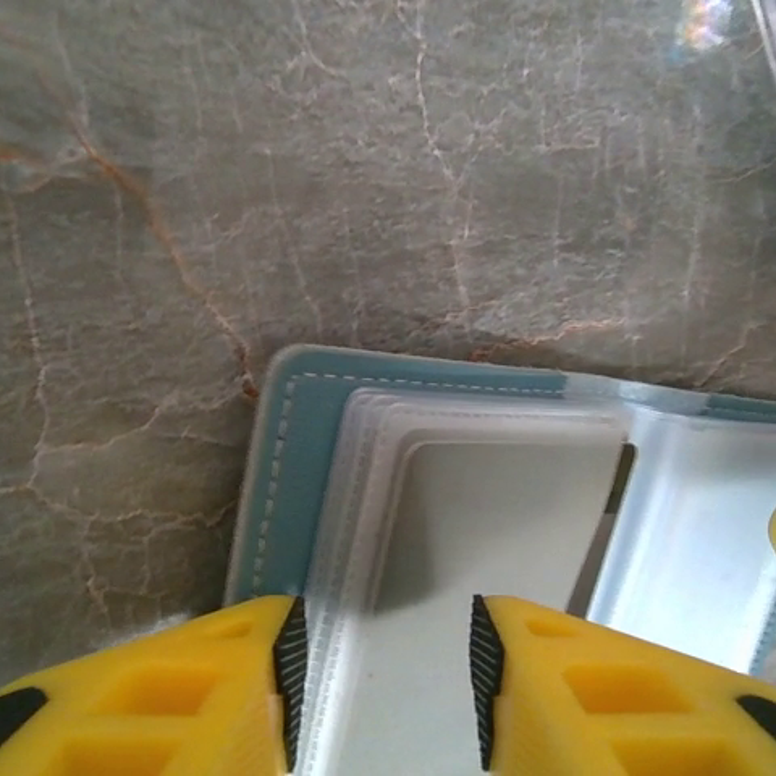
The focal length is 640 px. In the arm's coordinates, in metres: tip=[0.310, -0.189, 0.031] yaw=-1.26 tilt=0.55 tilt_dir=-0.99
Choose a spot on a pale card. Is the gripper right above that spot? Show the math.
Pale card: pixel (510, 518)
Spot straight below the gripper: (379, 614)
Offset right in the picture ≈ 0.024 m
Offset up in the picture ≈ 0.009 m
Picture right, in the arm's axes = (cos(yaw), sin(yaw)) = (cos(-1.26), sin(-1.26)) = (0.306, -0.952)
Picture up, in the arm's axes = (-sin(yaw), cos(yaw)) = (0.952, 0.306)
Move = offset right × picture right + offset up × picture up = 0.024 × (0.306, -0.952) + 0.009 × (0.952, 0.306) = (0.016, -0.020) m
Target = tip + move = (0.310, -0.189) + (0.016, -0.020) = (0.326, -0.209) m
Distance to move = √(0.016² + (-0.020)²) = 0.026 m
Lined up (within 0.02 m)? 0.026 ≥ 0.02, so no
